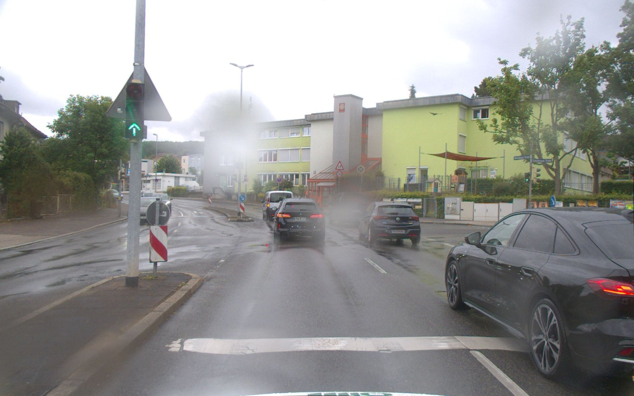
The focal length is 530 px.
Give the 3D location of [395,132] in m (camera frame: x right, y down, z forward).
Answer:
(7.94, -6.51, 58.00)

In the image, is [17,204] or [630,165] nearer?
[17,204]

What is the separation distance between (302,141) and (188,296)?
213ft

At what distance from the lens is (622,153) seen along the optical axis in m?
37.2

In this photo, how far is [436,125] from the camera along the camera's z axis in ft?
181

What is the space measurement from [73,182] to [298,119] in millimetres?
40950

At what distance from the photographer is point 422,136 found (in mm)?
56023

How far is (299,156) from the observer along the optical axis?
72.6m

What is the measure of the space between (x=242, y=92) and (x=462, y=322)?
110ft

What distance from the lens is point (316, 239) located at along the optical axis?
18.7 m

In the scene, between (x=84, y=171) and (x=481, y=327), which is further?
(x=84, y=171)

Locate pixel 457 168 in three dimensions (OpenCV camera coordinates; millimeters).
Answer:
(13704, -2500, 53878)

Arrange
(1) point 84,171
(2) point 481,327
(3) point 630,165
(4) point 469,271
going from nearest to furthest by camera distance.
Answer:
(2) point 481,327, (4) point 469,271, (3) point 630,165, (1) point 84,171

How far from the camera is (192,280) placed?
914 cm

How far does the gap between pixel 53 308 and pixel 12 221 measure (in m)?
24.6

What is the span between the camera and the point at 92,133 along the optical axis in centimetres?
3899

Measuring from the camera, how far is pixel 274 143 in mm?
75288

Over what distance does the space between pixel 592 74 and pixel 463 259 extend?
117 ft

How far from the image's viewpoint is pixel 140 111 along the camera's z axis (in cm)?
802

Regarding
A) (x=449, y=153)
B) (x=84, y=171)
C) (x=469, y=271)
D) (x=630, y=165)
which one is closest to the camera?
(x=469, y=271)

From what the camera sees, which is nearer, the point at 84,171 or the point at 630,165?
the point at 630,165

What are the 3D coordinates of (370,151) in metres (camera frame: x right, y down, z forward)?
(5.74, -4.83, 62.84)

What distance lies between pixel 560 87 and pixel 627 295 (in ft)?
115
